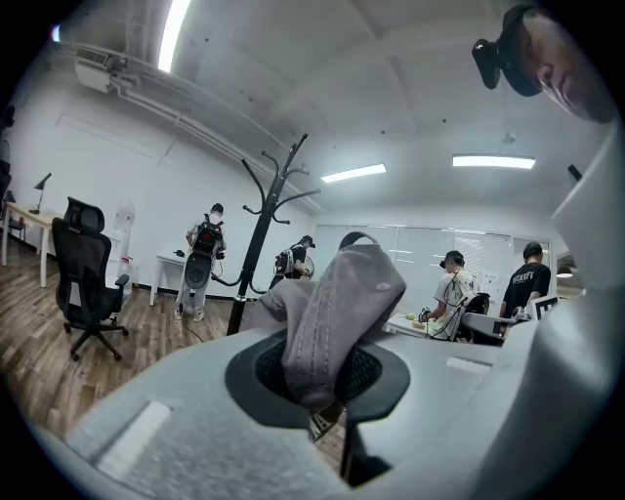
Prompt: camera to the spot at pixel [237, 287] distance pls
Measure in m. Round it. Answer in JSON.
Response: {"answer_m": 3.0}

Prompt: What's the depth to the spot at pixel [375, 181], in m? Round it. Answer in JSON.
Response: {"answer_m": 3.4}

Prompt: Checking: how far is the spot at pixel [237, 193] from my camera right now, in m? Round it. Answer in JSON.
Response: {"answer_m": 2.8}

Prompt: between the spot at pixel [383, 211] and the spot at pixel [413, 281] which is further from camera
Answer in JSON.
Response: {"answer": "spot at pixel [383, 211]"}

Prompt: How far off is the spot at pixel [269, 129] from whoever took this picture, in m? Round it. Answer in JSON.
Response: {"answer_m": 2.8}

